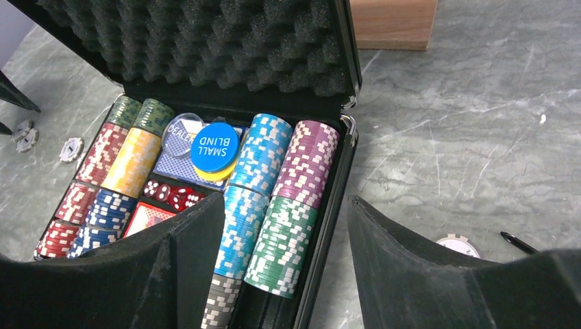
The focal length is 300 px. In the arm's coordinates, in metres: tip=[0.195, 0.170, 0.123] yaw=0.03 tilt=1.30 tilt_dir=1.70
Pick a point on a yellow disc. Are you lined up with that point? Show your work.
Yellow disc: pixel (218, 176)
Spot straight below the gripper: (325, 231)
Offset right in the image ≈ -0.097 m
Offset up in the image ≈ 0.056 m
Image right, in the arm's axes = (cos(yaw), sin(yaw)) = (cos(0.03), sin(0.03)) = (1.000, 0.030)
Image up, in the arm's axes = (-sin(yaw), cos(yaw)) = (-0.030, 1.000)
Move = offset right * image right + offset up * image up = -0.097 * (1.000, 0.030) + 0.056 * (-0.030, 1.000) = (-0.099, 0.053) m
Target = tip + move = (0.195, 0.170) + (-0.099, 0.053) = (0.096, 0.223) m
Distance to move = sqrt((-0.099)^2 + 0.053^2) = 0.112 m
Lined up (within 0.02 m)? 0.112 >= 0.02, so no
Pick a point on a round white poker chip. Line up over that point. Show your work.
Round white poker chip: pixel (71, 150)
Spot straight below the gripper: (325, 231)
Offset right in the image ≈ -0.359 m
Offset up in the image ≈ 0.136 m
Image right, in the arm's axes = (cos(yaw), sin(yaw)) = (cos(0.03), sin(0.03)) = (1.000, 0.030)
Image up, in the arm's axes = (-sin(yaw), cos(yaw)) = (-0.030, 1.000)
Move = offset right * image right + offset up * image up = -0.359 * (1.000, 0.030) + 0.136 * (-0.030, 1.000) = (-0.363, 0.125) m
Target = tip + move = (0.195, 0.170) + (-0.363, 0.125) = (-0.168, 0.295) m
Distance to move = sqrt((-0.363)^2 + 0.125^2) = 0.384 m
Lined up before the move (within 0.02 m)? 0.384 >= 0.02, so no
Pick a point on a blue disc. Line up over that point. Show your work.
Blue disc: pixel (216, 142)
Spot straight below the gripper: (325, 231)
Offset right in the image ≈ -0.098 m
Offset up in the image ≈ 0.087 m
Image right, in the arm's axes = (cos(yaw), sin(yaw)) = (cos(0.03), sin(0.03)) = (1.000, 0.030)
Image up, in the arm's axes = (-sin(yaw), cos(yaw)) = (-0.030, 1.000)
Move = offset right * image right + offset up * image up = -0.098 * (1.000, 0.030) + 0.087 * (-0.030, 1.000) = (-0.101, 0.084) m
Target = tip + move = (0.195, 0.170) + (-0.101, 0.084) = (0.094, 0.254) m
Distance to move = sqrt((-0.101)^2 + 0.084^2) = 0.131 m
Lined up before the move (within 0.02 m)? 0.131 >= 0.02, so no
